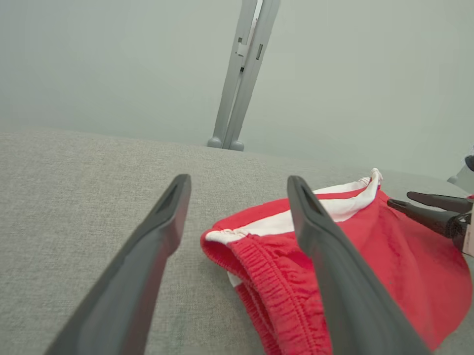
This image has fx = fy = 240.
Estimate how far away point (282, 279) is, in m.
0.138
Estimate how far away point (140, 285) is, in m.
0.063
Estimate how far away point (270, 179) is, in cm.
32.2
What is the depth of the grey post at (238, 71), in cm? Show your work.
True span ~ 7.8 cm
Edges: (227, 69), (257, 76)
Span in pixels = sqrt((257 - 227)**2 + (76 - 69)**2) = 31 px
Depth = focal length * true span / span in pixels = 240 * 7.8 / 31 = 60.4 cm
